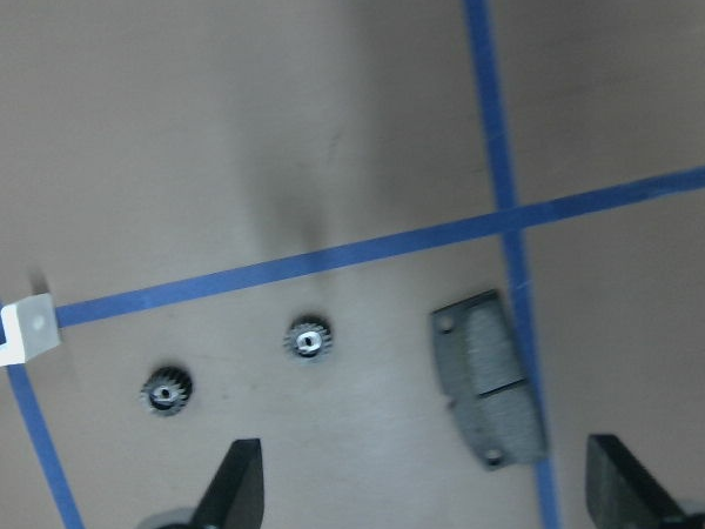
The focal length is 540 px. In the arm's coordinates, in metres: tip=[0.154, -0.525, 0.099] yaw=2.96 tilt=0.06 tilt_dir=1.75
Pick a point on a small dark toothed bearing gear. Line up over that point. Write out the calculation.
Small dark toothed bearing gear: at (166, 393)
Where the gripper would land: (402, 338)
Error right in the image ~ -0.114 m
Error up in the image ~ -0.024 m
Image right, in the arm's axes = (cos(yaw), sin(yaw)) = (cos(2.96), sin(2.96)) = (-0.984, 0.181)
Image up, in the arm's axes = (-sin(yaw), cos(yaw)) = (-0.181, -0.984)
Move = error right * image right + error up * image up = -0.114 * (-0.984, 0.181) + (-0.024) * (-0.181, -0.984) = (0.117, 0.003) m
New position = tip + move = (0.154, -0.525) + (0.117, 0.003) = (0.271, -0.522) m
Length of the move = sqrt(0.117**2 + 0.003**2) = 0.117 m
Lined up before the move (within 0.02 m)? 0.117 >= 0.02, so no
